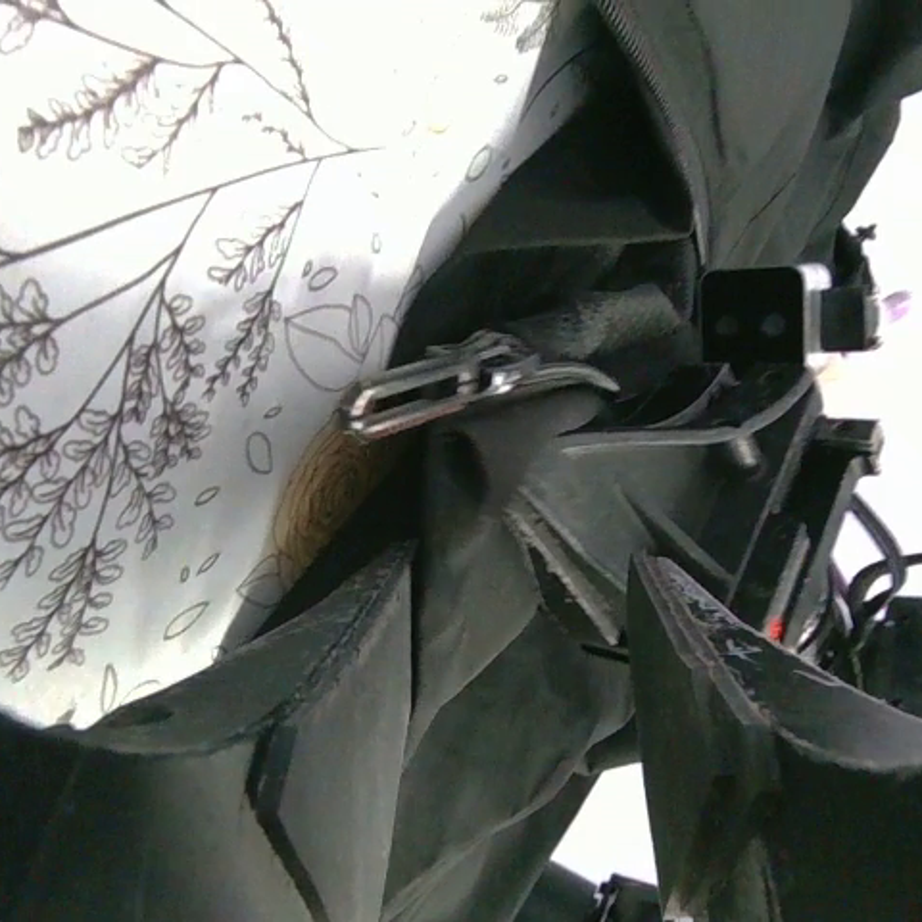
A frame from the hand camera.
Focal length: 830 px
Along the horizontal axis of the image, is the fabric at (100, 212) left or right of the zipper slider at (486, 369)?
=> left
To reach the fabric at (100, 212), which is stationary, would the zipper slider at (486, 369) move closer to the camera or farther from the camera?
=> closer
